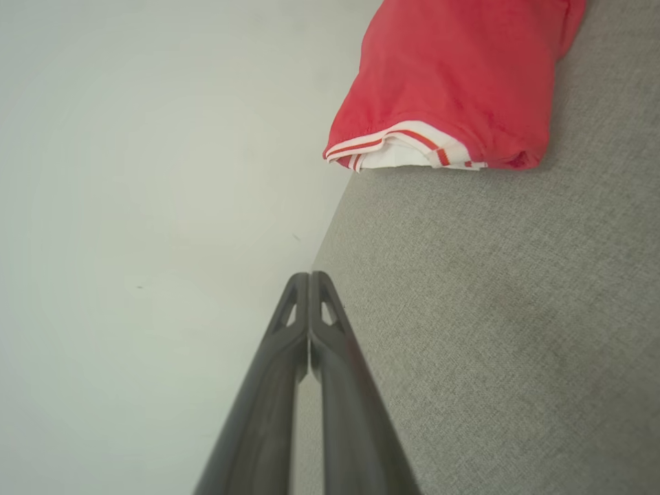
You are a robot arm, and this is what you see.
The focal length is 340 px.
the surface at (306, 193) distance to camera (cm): 58.8
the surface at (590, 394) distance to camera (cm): 12.5
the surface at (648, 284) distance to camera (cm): 12.2
